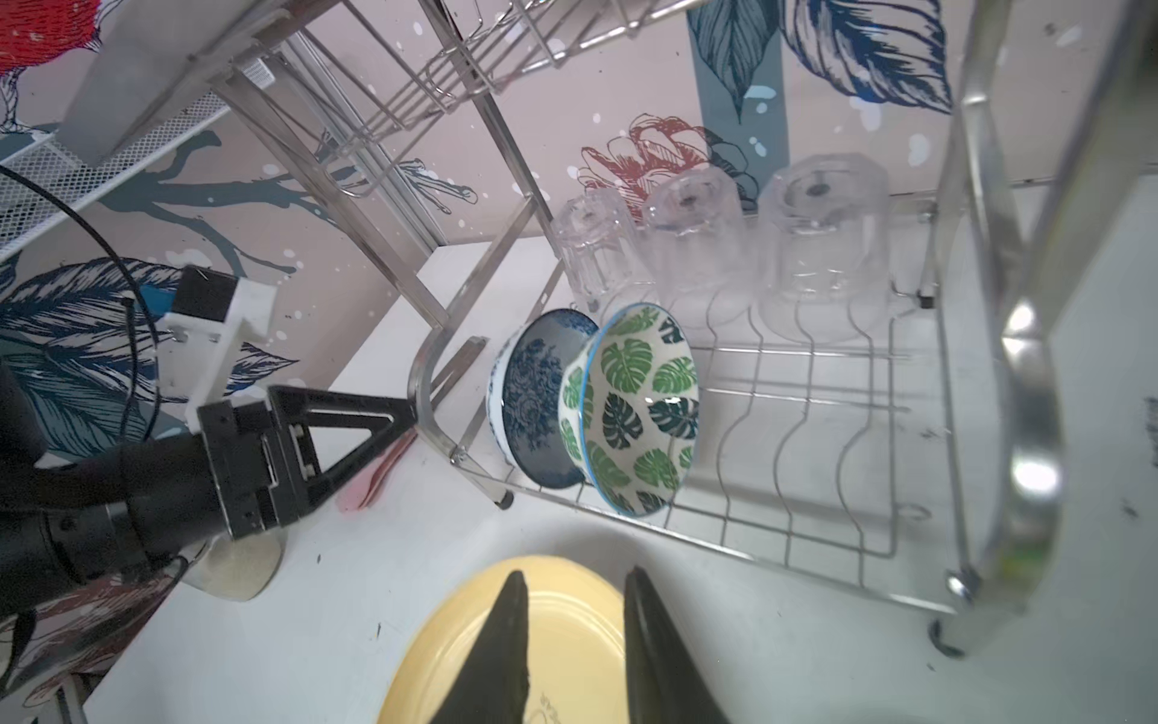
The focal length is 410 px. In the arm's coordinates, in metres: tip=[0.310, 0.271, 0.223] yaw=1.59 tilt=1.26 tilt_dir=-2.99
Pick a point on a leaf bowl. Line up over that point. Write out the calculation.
Leaf bowl: pixel (629, 396)
Spot straight below the gripper: (710, 698)
Error right in the picture ≈ -0.012 m
Error up in the picture ≈ 0.162 m
Picture right, in the arm's axes = (cos(yaw), sin(yaw)) = (cos(1.59), sin(1.59)) = (-0.019, 1.000)
Picture up, in the arm's axes = (-sin(yaw), cos(yaw)) = (-1.000, -0.019)
Move = error right · picture right + error up · picture up = -0.012 · (-0.019, 1.000) + 0.162 · (-1.000, -0.019) = (-0.162, -0.015) m
Goal = tip + move = (0.310, 0.271) + (-0.162, -0.015) = (0.148, 0.256) m
Distance to move = √((-0.162)² + (-0.015)²) = 0.163 m
Already lined up (within 0.02 m)? 0.163 ≥ 0.02, so no
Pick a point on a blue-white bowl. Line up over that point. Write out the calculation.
Blue-white bowl: pixel (544, 345)
Spot straight below the gripper: (710, 698)
Error right in the picture ≈ -0.063 m
Error up in the picture ≈ 0.192 m
Picture right, in the arm's axes = (cos(yaw), sin(yaw)) = (cos(1.59), sin(1.59)) = (-0.019, 1.000)
Picture up, in the arm's axes = (-sin(yaw), cos(yaw)) = (-1.000, -0.019)
Move = error right · picture right + error up · picture up = -0.063 · (-0.019, 1.000) + 0.192 · (-1.000, -0.019) = (-0.191, -0.067) m
Goal = tip + move = (0.310, 0.271) + (-0.191, -0.067) = (0.119, 0.204) m
Distance to move = √((-0.191)² + (-0.067)²) = 0.202 m
Already lined up (within 0.02 m)? 0.202 ≥ 0.02, so no
